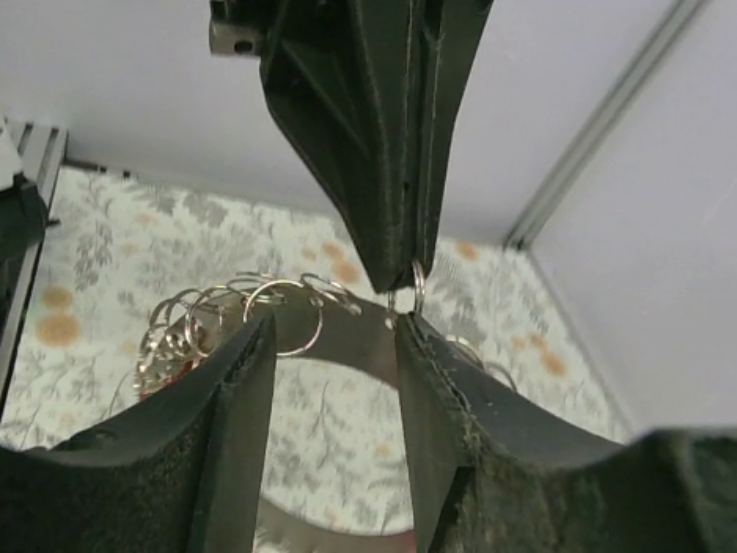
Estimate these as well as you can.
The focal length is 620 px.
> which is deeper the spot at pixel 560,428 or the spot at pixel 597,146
spot at pixel 597,146
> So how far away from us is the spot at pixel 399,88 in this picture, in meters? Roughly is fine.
0.15
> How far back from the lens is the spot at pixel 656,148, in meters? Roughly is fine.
0.85
